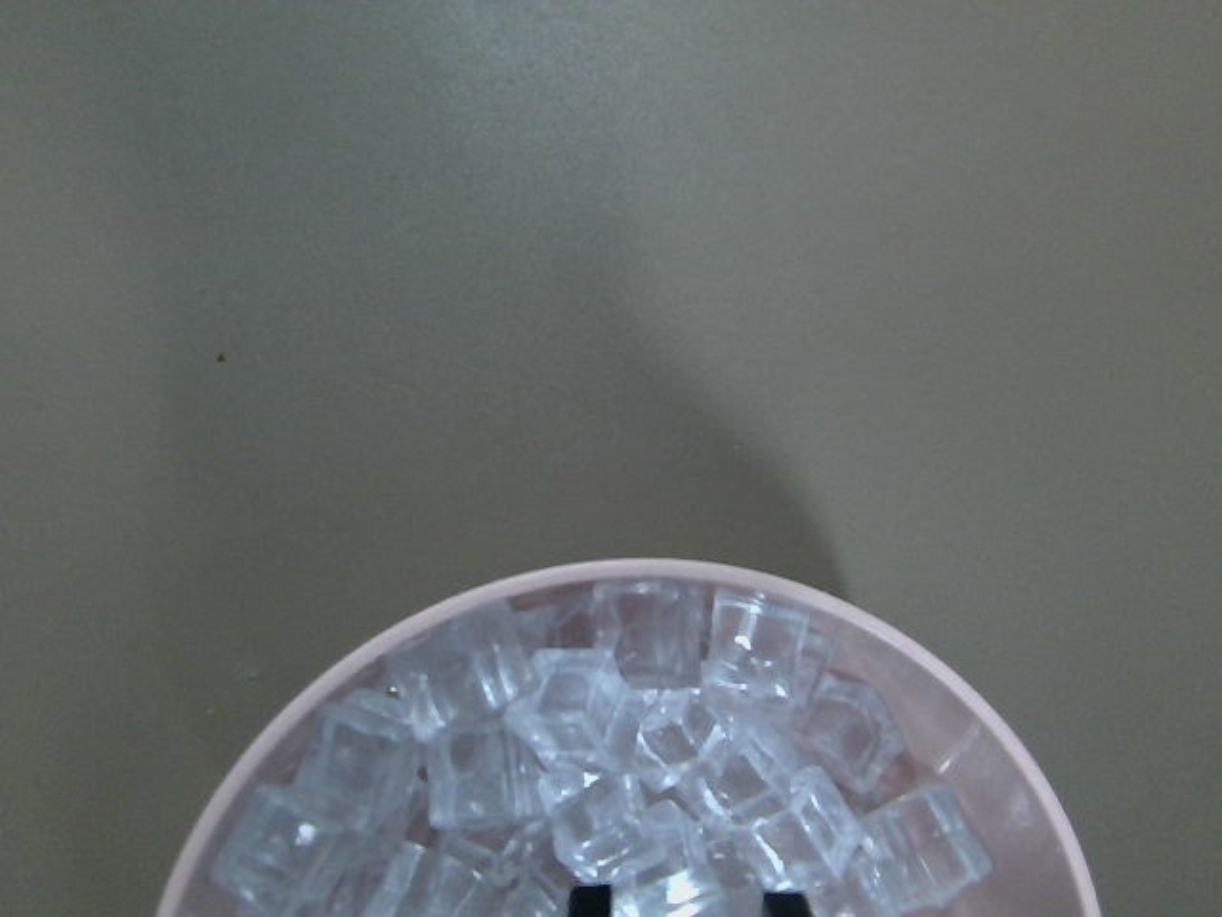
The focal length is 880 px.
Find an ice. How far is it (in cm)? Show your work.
Position in the image: (482, 768)
Endpoints: (428, 778), (538, 773)
Apparent size = sqrt((538 - 428)^2 + (778 - 773)^2) = 110 px
Real size ≈ 2.6 cm
Depth = focal length * real size / apparent size = 880 * 2.6 / 110 = 20.8 cm
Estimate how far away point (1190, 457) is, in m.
0.288
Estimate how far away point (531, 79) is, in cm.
26.8
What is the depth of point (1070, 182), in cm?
28.2
